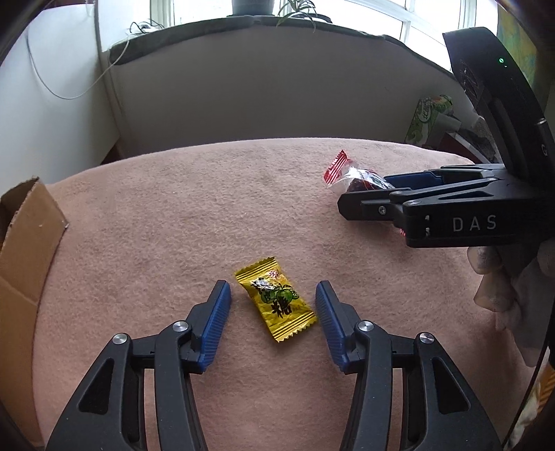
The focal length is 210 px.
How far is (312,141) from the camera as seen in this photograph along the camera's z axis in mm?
233

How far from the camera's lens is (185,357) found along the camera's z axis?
0.207ft

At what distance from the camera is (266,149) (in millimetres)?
215

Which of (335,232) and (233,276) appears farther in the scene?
(335,232)

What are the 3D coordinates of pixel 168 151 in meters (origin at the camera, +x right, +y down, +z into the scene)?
(-0.123, -0.094, 0.217)

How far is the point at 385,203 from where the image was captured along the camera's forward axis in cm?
10.5

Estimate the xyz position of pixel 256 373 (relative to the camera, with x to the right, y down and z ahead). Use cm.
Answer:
(-0.9, 7.5, 9.4)

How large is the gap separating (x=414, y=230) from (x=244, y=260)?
0.332 feet

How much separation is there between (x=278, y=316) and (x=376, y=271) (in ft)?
0.250

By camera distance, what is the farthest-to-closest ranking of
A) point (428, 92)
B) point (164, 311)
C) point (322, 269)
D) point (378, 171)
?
point (428, 92) > point (378, 171) > point (322, 269) > point (164, 311)

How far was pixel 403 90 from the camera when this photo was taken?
553 millimetres

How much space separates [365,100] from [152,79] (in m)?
0.688

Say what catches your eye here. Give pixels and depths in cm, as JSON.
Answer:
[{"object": "grey partition", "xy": [278, 87], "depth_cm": 52.6}, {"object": "red packet", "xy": [342, 170], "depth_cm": 15.0}, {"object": "yellow candy", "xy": [276, 298], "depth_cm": 11.3}]

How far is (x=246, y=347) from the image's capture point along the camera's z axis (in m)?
0.103

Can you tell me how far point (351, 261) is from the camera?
139mm

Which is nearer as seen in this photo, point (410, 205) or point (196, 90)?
point (410, 205)

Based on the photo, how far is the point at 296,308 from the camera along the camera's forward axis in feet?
0.374

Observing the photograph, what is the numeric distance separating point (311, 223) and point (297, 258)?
3.2cm
